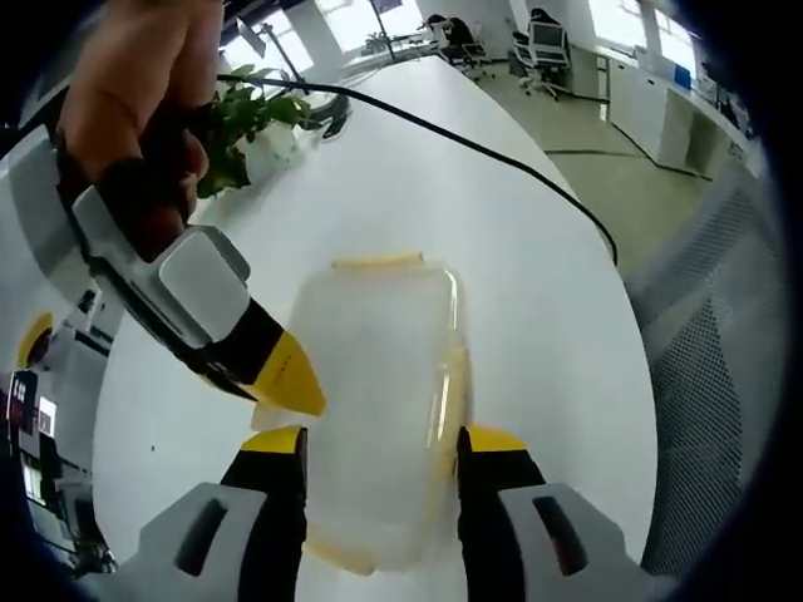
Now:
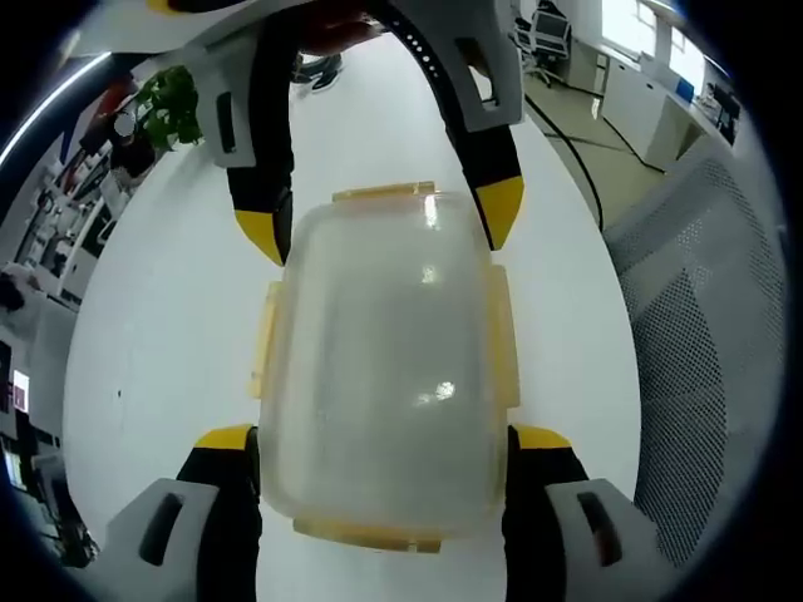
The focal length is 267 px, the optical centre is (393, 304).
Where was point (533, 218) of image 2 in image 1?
[554, 285]
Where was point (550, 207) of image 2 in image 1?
[571, 268]
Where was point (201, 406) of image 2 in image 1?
hidden
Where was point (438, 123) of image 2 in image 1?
[451, 175]
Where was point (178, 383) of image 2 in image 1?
[212, 448]
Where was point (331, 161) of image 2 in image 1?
[346, 227]
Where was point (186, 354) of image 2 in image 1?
[217, 423]
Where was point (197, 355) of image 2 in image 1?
[228, 426]
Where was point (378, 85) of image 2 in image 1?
[387, 131]
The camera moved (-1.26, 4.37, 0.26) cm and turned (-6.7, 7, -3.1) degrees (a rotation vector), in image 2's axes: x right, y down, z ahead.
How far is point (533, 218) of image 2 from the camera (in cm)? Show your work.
Same point in image 1: (554, 285)
Lens distortion: too large to triangulate
Depth ≈ 20.7 cm
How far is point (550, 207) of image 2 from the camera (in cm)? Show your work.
Same point in image 1: (571, 268)
Lens distortion: too large to triangulate
Depth ≈ 21.0 cm
